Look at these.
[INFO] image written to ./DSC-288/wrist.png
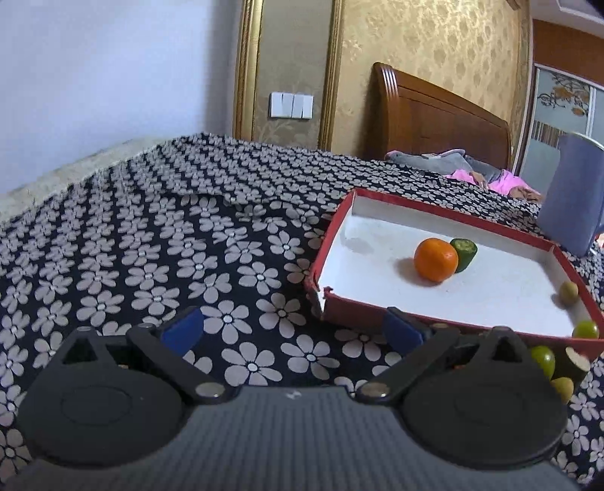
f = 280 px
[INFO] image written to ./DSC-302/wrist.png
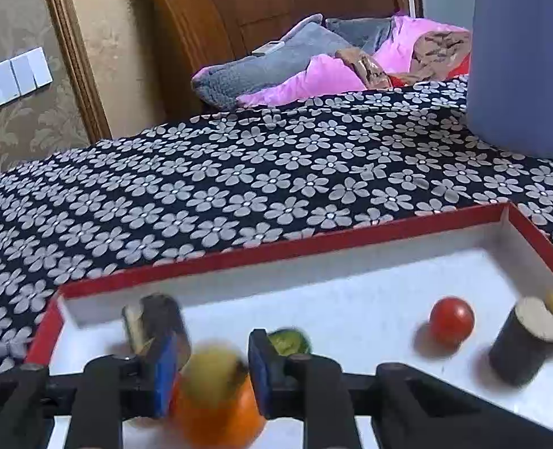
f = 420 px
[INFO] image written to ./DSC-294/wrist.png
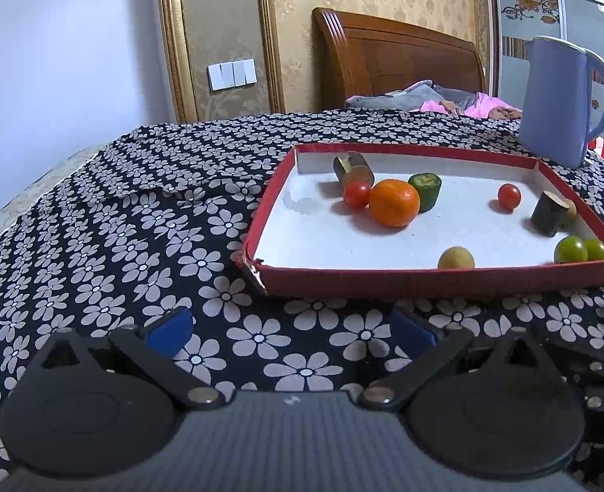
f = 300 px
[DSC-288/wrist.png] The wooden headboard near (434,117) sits 126.3 cm from the camera.
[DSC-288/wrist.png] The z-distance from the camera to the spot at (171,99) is 81.4 cm.
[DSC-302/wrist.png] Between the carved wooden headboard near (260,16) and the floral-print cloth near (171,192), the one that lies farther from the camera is the carved wooden headboard.
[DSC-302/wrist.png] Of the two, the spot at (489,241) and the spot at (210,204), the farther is the spot at (210,204).
